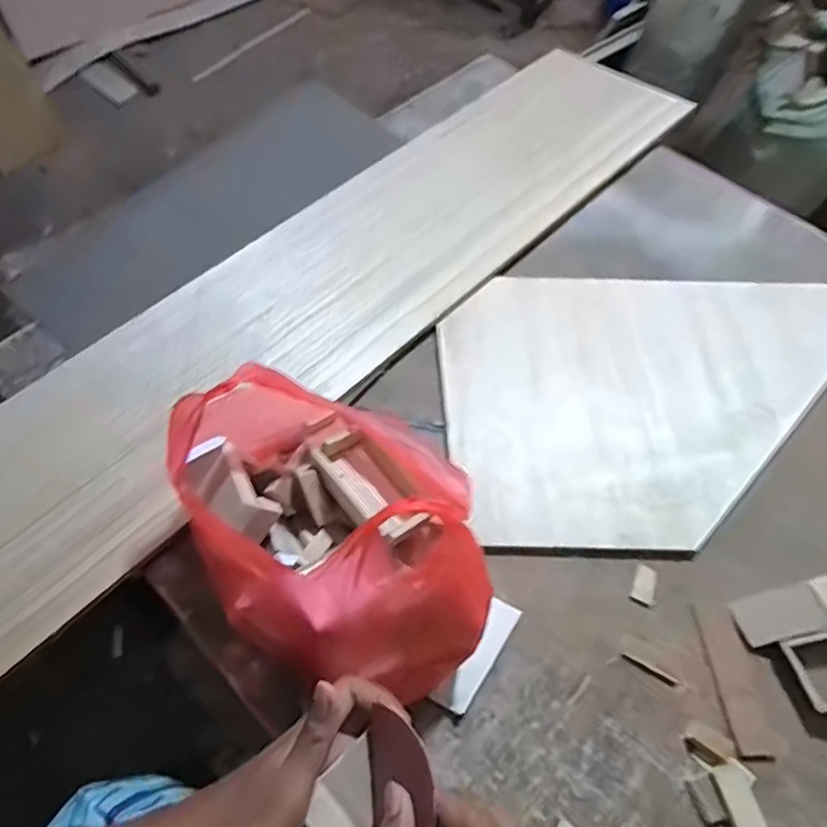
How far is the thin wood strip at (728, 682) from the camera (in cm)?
66.1
